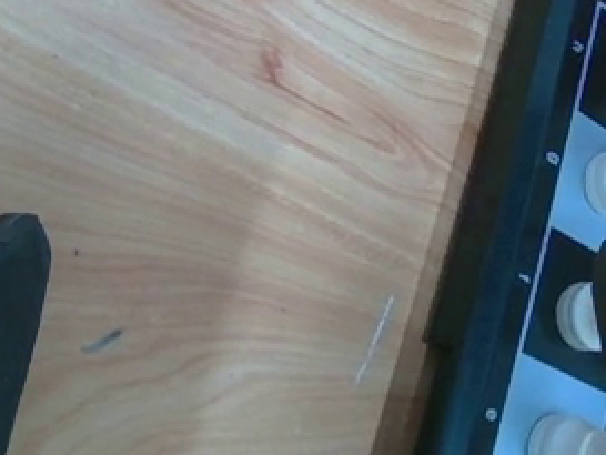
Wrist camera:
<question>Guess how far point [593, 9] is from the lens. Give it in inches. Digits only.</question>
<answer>9.6</answer>
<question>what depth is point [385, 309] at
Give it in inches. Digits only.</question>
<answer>8.8</answer>
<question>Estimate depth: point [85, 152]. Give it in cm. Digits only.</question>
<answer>18.8</answer>
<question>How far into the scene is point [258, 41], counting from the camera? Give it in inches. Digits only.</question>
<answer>8.3</answer>
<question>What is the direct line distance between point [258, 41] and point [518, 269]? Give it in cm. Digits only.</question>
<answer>8.0</answer>
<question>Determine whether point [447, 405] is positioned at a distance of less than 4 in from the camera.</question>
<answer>No</answer>
